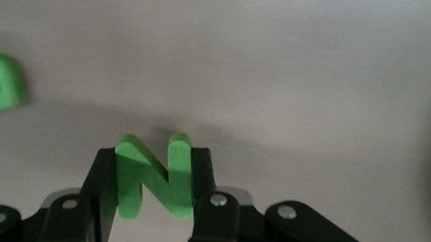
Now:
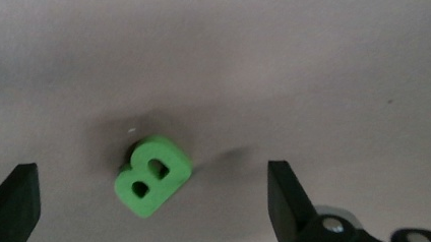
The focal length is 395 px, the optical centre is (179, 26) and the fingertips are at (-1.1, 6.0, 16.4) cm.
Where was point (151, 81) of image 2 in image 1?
[28, 7]
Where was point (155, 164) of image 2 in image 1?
out of view
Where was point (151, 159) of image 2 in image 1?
out of view
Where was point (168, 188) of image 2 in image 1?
out of view
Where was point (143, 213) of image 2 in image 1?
out of view
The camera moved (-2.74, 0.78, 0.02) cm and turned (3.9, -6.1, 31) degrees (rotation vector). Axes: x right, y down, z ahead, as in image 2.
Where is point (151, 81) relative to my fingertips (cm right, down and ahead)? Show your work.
Same point in image 1: (28, 7)
Lens distortion: small
Without the rotation = (28, 7) rotated by (-3.9, 6.1, -31) degrees = (90, 100)
Shift in x = 90 - 151 = -61 px
Pixels from centre = 90 - 179 = -89 px
Depth = (focal length * move right - pixels from centre * move ahead) / shift = (395 * (-2.74) - (-89) * 0.02) / (-61) = (-1082.3 - (-1.78)) / (-61) = -1080.52 / (-61) = 17.7 cm
Right of the camera = (x - centre x) * depth / focal length = (151 - 179) * 17.7 / 395 = -1.3 cm
Down from the camera = (y - centre y) * depth / focal length = (81 - 26) * 17.7 / 395 = 2.5 cm
From the fingertips = (right, down, depth) - fingertips = (-1.3, 2.5, 17.7) - (-1.1, 6.0, 16.4) = (-0.2, -3.5, 1.3) cm
If I closed now, would that point be between the fingertips? no
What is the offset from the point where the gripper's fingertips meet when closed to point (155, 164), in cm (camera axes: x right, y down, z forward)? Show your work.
Same point in image 1: out of view, so can't triangulate
Depth ≈ 17.0 cm
Right of the camera = (x - centre x) * depth / focal length = (155 - 179) * 17.0 / 395 = -1.0 cm
Down from the camera = (y - centre y) * depth / focal length = (164 - 26) * 17.0 / 395 = 5.9 cm
From the fingertips = (right, down, depth) - fingertips = (-1.0, 5.9, 17.0) - (-1.1, 6.0, 16.4) = (0.1, -0.1, 0.6) cm
If I closed now, would that point be between the fingertips? maybe
